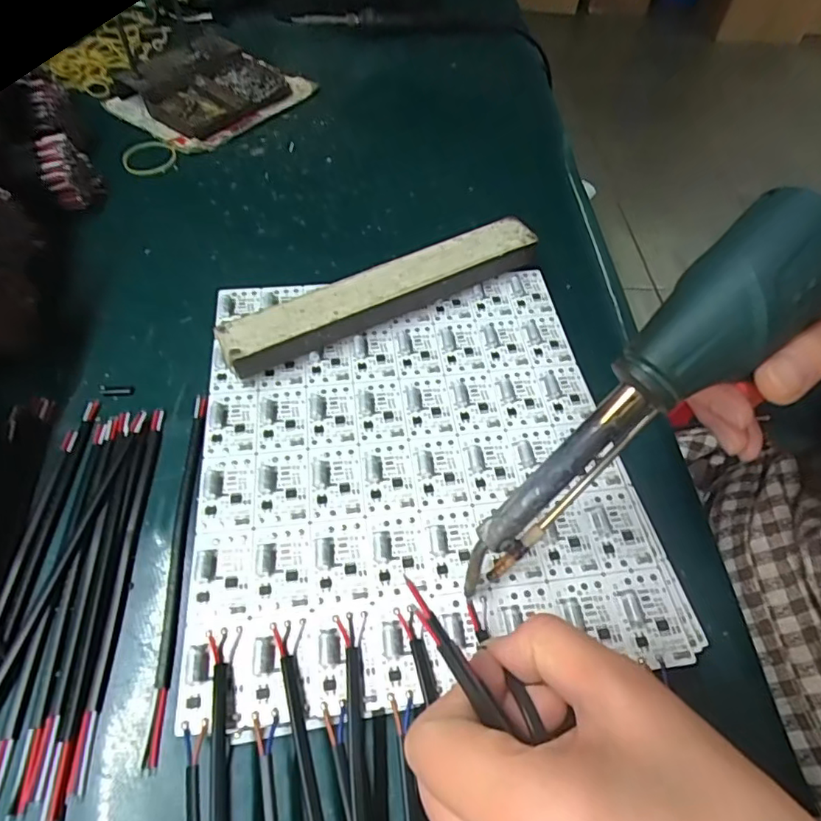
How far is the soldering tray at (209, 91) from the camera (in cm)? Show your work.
Opposite edges: (103, 106), (316, 84)
Actual size ≈ 19.4 cm
Size in pixels = √((316 − 103)² + (106 − 84)²) = 214 px
Focal length ≈ 550 px
Distance from the camera = focal length × actual size ÷ size in pixels = 550 × 19.4 ÷ 214 = 49.9 cm
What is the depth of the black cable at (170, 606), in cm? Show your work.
Opposite edges: (199, 395), (150, 773)
Actual size ≈ 18.1 cm
Size in pixels = √((199 − 150)² + (773 − 395)²) = 381 px
Distance from the camera = focal length × actual size ÷ size in pixels = 550 × 18.1 ÷ 381 = 26.1 cm
